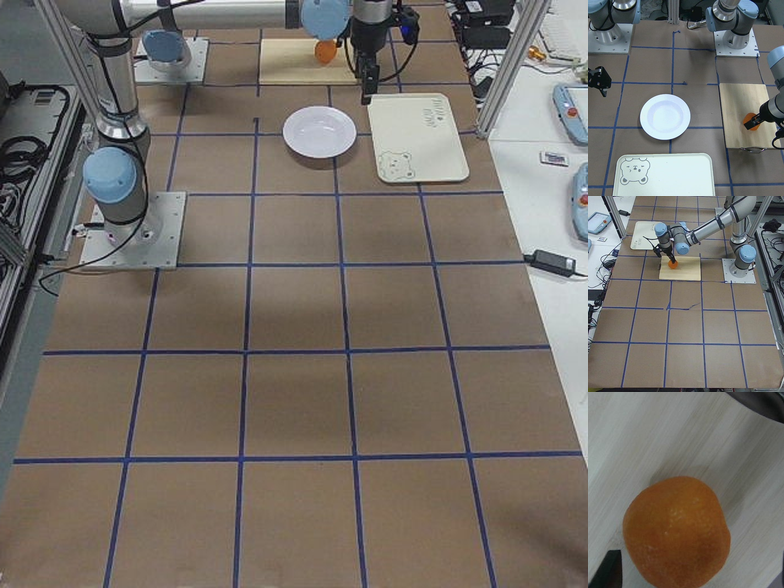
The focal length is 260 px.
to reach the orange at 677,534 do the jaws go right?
Nope.
